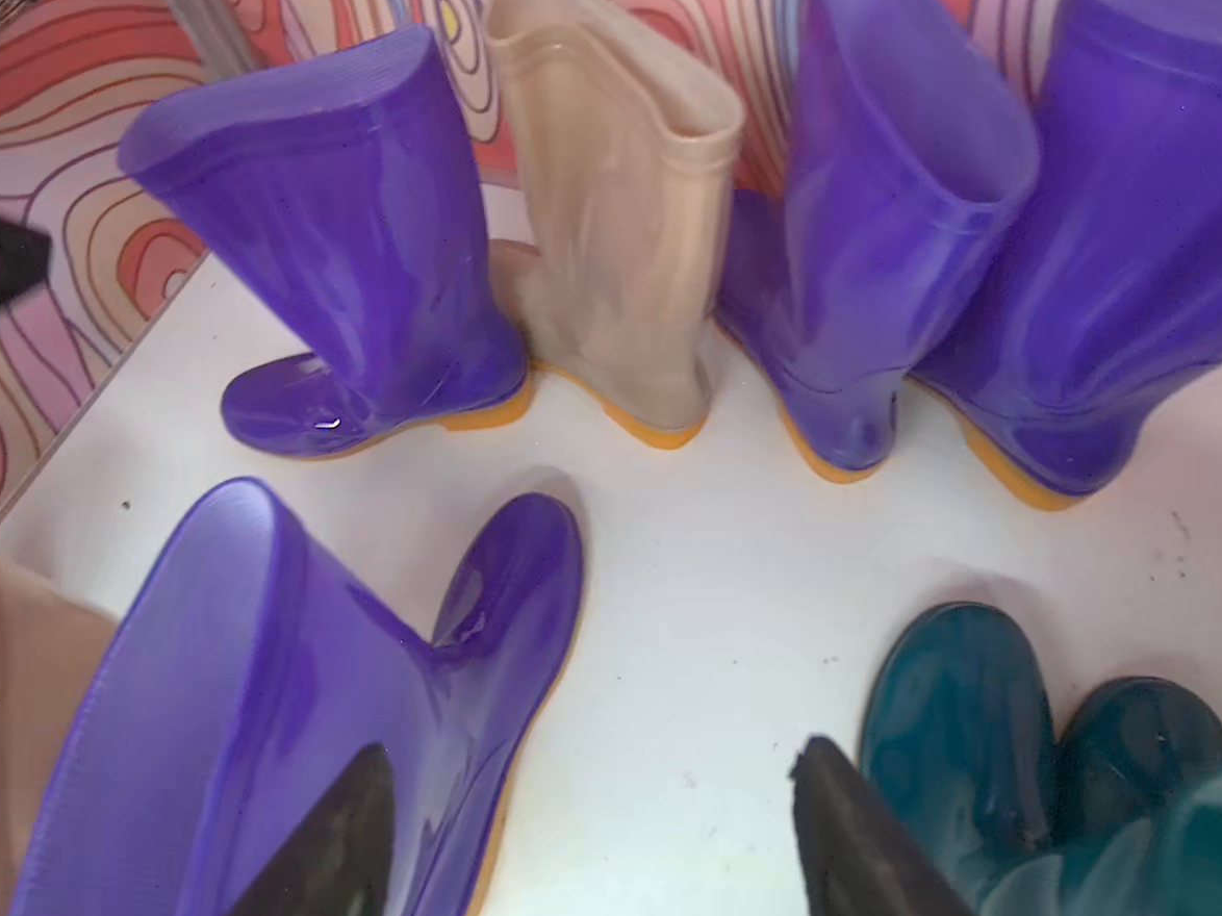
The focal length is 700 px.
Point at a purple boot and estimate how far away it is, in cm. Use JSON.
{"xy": [859, 261], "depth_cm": 30.9}
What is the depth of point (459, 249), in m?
0.411
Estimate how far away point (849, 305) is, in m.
0.336
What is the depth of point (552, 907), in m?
0.379
